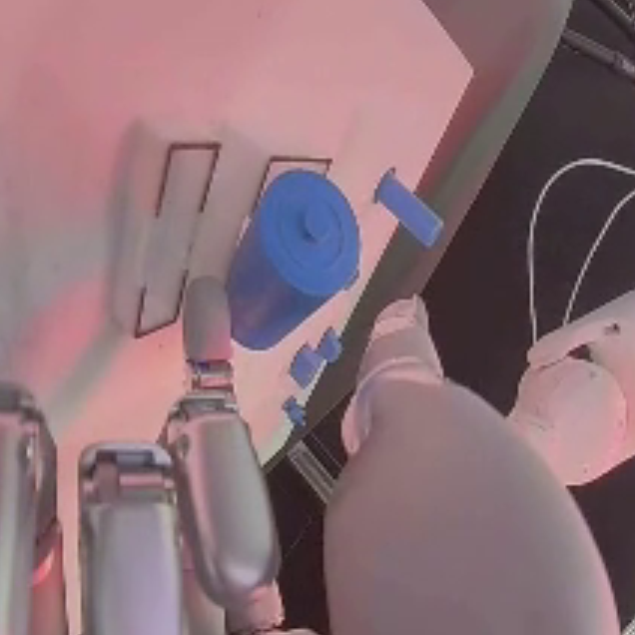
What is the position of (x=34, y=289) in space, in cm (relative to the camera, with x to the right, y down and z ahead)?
(-7.6, -0.9, 9.4)

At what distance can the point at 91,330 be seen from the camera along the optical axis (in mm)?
120

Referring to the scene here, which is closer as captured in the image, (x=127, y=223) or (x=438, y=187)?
(x=127, y=223)

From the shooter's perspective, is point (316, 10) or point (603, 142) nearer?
point (316, 10)

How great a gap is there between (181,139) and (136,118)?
0.058ft

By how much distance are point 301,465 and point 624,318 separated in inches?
34.19

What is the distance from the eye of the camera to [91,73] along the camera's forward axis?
7.9 centimetres

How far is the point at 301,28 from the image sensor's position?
128 mm

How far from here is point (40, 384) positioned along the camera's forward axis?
0.109 meters

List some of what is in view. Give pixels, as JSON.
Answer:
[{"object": "blue cylinder", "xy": [292, 256]}]

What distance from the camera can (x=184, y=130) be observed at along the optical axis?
112mm

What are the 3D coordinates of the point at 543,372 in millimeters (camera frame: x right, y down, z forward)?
(199, 33, 324)

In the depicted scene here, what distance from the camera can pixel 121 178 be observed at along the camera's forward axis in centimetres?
10.2

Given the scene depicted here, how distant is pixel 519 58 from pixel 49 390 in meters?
0.501

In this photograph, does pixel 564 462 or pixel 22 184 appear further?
pixel 564 462

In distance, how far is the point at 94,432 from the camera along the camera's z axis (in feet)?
0.476

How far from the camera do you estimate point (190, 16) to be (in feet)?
0.305

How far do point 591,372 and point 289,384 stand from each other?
10.19 inches
